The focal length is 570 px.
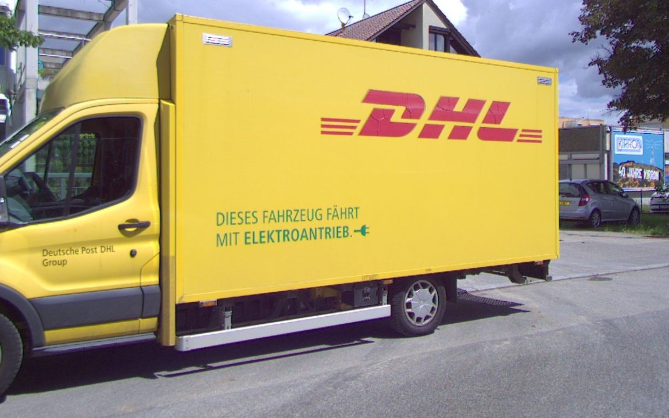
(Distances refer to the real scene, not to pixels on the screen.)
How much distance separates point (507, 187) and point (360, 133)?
2.07 m

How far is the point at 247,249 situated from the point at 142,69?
63.2 inches

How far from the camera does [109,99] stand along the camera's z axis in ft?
13.7

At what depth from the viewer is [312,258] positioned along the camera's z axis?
5030 millimetres

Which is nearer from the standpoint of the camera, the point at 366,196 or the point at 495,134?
the point at 366,196

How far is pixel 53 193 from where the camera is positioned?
160 inches

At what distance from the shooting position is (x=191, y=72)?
4.36m

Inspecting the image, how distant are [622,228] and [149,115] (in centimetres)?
1553

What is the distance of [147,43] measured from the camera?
433 cm

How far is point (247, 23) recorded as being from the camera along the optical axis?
4.57m

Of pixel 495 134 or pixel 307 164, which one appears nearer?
pixel 307 164

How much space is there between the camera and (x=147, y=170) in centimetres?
433

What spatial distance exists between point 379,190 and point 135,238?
226cm

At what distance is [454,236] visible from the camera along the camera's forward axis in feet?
19.6

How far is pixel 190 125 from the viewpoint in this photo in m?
4.39

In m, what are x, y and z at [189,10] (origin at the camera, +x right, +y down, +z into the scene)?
(-1.13, -1.49, 4.34)

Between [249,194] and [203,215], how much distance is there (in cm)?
43

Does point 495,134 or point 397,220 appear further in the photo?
point 495,134

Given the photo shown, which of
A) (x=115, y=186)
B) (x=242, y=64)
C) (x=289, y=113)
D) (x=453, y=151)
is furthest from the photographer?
(x=453, y=151)

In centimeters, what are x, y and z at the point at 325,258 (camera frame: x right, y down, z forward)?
(-9, 43, 513)

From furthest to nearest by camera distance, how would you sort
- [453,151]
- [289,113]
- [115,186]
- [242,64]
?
1. [453,151]
2. [289,113]
3. [242,64]
4. [115,186]

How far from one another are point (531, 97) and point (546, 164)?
0.77 metres

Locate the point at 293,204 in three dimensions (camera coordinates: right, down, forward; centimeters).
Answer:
(-35, -4, 492)
